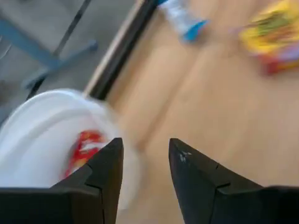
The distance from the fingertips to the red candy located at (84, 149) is 16.8 centimeters.
